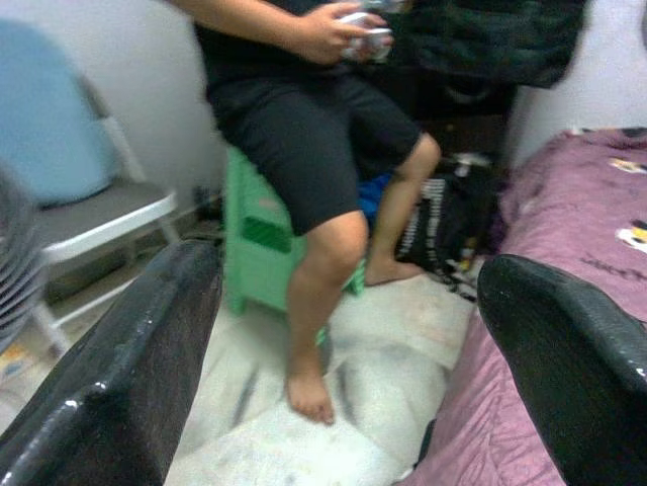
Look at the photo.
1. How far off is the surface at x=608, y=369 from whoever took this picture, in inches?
The camera is 2.4 in from the surface at x=608, y=369.
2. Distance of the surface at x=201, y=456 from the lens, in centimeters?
Maybe 88.9 cm.
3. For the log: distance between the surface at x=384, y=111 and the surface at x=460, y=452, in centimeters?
It's about 77.8 cm.
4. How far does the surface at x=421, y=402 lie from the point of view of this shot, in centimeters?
It's roughly 100.6 cm from the lens.
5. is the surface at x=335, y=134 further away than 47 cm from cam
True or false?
True.
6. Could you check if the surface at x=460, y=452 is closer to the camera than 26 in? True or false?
True.
